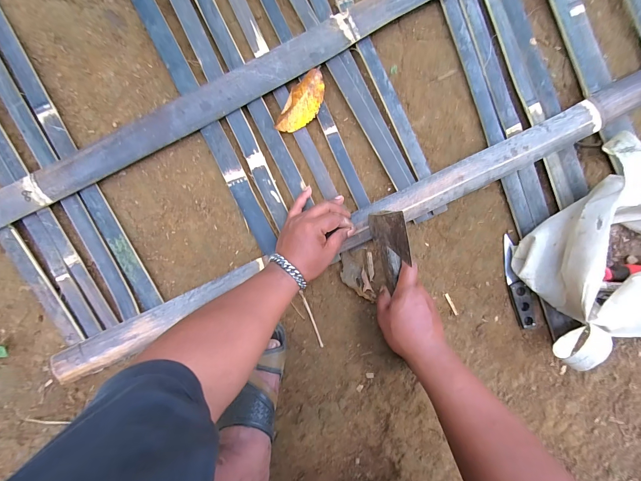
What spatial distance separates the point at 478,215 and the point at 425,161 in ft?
0.41

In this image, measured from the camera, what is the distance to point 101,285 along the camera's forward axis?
1.572ft

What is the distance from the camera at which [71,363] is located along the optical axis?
1.530ft

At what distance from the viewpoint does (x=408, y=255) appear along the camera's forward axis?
33.5cm

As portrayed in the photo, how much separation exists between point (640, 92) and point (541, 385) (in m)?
0.47

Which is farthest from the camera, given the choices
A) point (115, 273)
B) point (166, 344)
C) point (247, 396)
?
point (115, 273)

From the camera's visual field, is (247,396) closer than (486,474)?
No

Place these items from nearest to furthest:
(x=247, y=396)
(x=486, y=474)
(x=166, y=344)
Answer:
(x=166, y=344), (x=486, y=474), (x=247, y=396)

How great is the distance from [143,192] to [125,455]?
0.41 m

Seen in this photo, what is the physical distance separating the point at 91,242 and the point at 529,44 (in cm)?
76.6

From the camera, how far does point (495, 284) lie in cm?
47.0

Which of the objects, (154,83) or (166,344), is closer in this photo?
(166,344)

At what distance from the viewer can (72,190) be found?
1.477 ft

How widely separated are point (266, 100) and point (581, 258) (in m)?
0.51

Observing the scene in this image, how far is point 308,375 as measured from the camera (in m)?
0.49

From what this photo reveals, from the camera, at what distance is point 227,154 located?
0.45 m

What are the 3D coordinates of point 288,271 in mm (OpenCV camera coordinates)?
(-44, 43, 389)

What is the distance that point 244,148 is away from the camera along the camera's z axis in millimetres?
454

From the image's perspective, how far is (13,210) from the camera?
448 millimetres

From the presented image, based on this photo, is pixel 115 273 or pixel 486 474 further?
pixel 115 273

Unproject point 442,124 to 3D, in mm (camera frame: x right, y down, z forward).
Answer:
(197, -187, 462)

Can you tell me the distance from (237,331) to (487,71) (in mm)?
519

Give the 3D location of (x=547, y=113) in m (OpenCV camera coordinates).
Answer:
(0.352, -0.197, 0.444)
